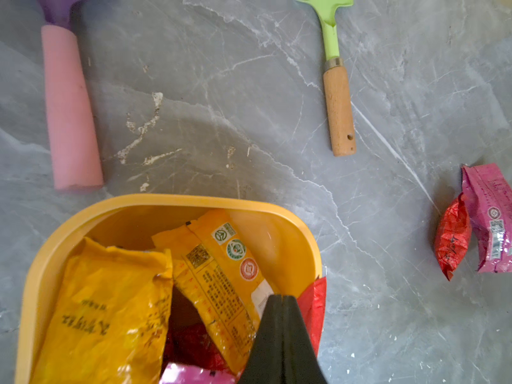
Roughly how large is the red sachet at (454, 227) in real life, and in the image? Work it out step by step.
Real size ≈ 8.9 cm
Edges: (443, 273), (463, 195)
Size in the image = √((463 − 443)² + (273 − 195)²) = 81 px
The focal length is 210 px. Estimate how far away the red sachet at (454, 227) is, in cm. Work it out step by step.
Distance from the camera = focal length × real size ÷ size in the image = 210 × 8.9 ÷ 81 = 23.1 cm
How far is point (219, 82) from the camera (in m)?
0.19
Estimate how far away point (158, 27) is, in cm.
17.4
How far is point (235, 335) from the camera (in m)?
0.14
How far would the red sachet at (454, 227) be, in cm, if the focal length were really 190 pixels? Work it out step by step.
Distance from the camera = focal length × real size ÷ size in the image = 190 × 8.9 ÷ 81 = 20.9 cm
